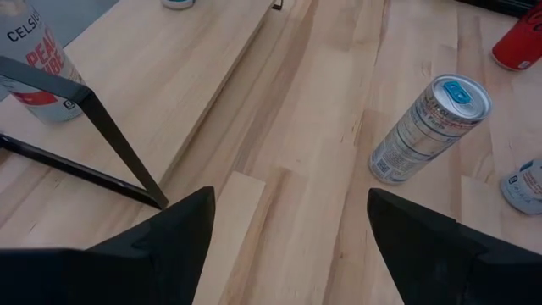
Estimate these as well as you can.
Suppose the robot wants the red bull can @ x=452, y=106 dead centre in its view. Should it rotate the camera left or right?

right

Would panning the wrist camera slightly left bring the white can @ x=522, y=182 nearer the image centre?

no

